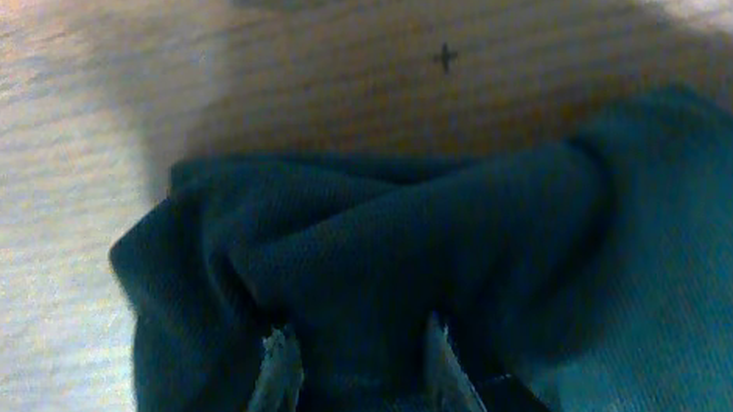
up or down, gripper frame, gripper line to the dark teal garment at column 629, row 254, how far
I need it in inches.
up 0.4in
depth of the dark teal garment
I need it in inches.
4.0in
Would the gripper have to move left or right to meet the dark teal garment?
right
